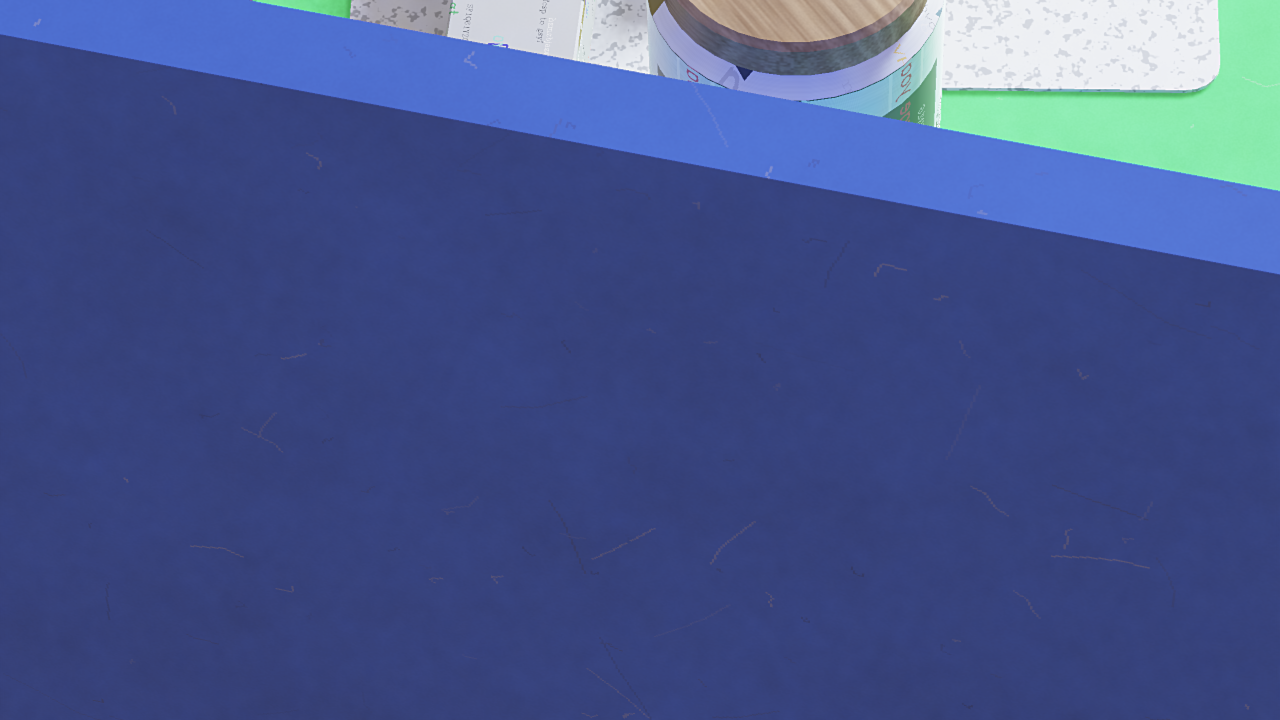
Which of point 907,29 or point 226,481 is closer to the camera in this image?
point 226,481

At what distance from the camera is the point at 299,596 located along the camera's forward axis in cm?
113.4

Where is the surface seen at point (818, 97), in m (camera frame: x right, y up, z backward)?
(0.051, 0.075, -1.349)

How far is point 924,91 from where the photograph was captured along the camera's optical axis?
54.33 inches

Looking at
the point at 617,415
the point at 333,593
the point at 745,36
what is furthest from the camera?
the point at 745,36

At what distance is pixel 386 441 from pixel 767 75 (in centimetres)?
31.4

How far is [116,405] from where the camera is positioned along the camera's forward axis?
3.548 ft

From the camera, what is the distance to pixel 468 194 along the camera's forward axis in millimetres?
976

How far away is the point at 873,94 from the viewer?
1.356 m

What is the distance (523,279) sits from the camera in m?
0.997

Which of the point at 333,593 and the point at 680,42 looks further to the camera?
the point at 680,42

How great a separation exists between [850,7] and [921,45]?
29 millimetres

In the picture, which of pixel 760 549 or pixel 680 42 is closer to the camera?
pixel 760 549

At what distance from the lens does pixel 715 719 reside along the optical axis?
1133mm

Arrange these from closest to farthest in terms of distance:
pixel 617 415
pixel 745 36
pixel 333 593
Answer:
pixel 617 415 < pixel 333 593 < pixel 745 36

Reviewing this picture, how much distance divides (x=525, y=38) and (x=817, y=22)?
162 mm

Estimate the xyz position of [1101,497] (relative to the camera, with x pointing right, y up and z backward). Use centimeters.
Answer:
(9.9, -2.9, -101.1)

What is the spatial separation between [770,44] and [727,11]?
17 mm

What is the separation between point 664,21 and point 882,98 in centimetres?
6.7

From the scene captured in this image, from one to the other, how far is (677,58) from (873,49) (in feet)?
0.190

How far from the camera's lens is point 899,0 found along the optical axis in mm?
1343

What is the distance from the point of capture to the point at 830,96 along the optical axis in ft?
4.426

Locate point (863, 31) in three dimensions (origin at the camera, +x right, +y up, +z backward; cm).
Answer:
(6.3, 9.3, -133.8)
